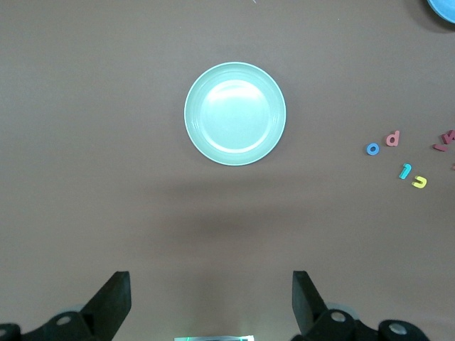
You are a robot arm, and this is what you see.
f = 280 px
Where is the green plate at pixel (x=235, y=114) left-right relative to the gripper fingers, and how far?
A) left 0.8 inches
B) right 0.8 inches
B

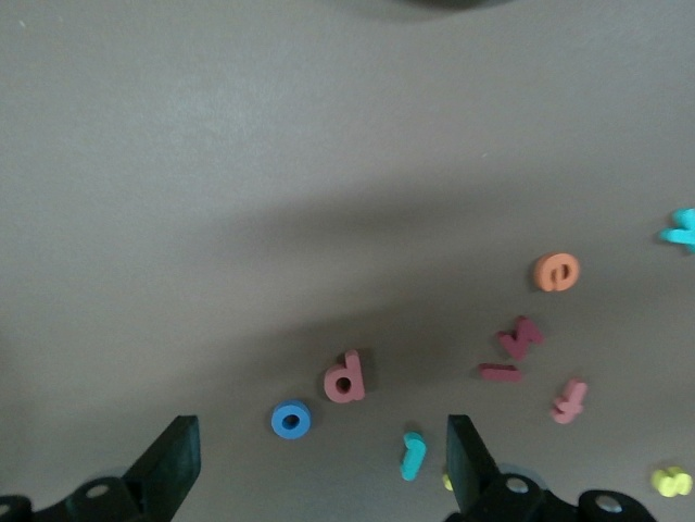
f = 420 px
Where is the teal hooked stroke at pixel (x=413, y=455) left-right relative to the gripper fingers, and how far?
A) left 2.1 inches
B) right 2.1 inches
B

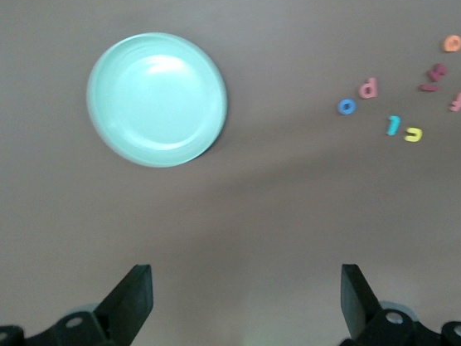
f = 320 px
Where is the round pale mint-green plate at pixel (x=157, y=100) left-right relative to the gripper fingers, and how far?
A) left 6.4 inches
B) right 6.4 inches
A

